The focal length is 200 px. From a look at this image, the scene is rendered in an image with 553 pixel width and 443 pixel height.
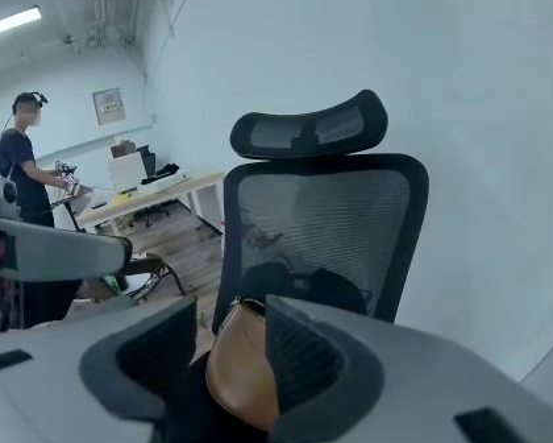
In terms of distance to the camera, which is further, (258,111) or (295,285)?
(258,111)

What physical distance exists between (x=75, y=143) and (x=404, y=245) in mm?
3740

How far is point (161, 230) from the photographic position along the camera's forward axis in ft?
7.213

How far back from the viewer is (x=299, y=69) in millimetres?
628

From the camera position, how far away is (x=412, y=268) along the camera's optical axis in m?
0.620

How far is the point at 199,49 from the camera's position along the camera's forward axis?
983 mm

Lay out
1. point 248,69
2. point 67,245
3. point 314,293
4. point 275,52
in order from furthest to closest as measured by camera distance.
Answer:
point 248,69 → point 275,52 → point 314,293 → point 67,245

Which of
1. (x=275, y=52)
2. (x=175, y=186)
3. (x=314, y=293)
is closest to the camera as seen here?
(x=314, y=293)

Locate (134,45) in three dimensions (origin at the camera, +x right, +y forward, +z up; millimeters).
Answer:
(-2100, 1907, 2801)

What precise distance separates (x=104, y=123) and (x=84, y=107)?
41.2 centimetres

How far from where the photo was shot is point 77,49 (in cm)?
132.5

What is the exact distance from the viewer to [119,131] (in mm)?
2285

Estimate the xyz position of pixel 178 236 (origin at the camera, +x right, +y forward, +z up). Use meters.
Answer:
(-1.072, 2.013, -0.184)

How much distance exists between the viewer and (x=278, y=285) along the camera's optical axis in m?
0.480

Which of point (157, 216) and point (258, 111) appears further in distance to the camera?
point (157, 216)

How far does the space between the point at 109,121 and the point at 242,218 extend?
10.713ft

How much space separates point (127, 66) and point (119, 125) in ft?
3.309

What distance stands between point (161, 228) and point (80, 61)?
2.953 meters

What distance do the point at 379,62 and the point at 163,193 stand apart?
1.182m

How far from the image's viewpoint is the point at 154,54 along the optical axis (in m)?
1.578

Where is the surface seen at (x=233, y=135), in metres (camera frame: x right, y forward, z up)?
(-0.102, 0.458, 0.216)

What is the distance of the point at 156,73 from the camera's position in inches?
68.09

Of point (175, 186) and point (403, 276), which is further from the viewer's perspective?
point (175, 186)
